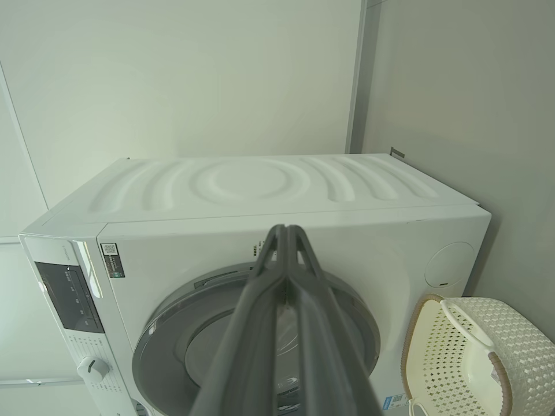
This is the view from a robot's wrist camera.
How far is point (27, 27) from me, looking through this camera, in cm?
The z-distance from the camera to point (27, 27) is 73.0 cm.
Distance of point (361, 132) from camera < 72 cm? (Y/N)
N
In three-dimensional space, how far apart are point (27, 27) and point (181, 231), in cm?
Measured point to point, point (27, 27) and point (181, 231) are 81.0 cm apart.
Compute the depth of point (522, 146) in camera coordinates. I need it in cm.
Point (522, 146) is at a depth of 47.5 cm.
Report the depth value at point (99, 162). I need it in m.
From the viewpoint of this photo, point (99, 162) is 0.899 m away.
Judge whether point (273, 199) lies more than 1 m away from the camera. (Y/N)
N
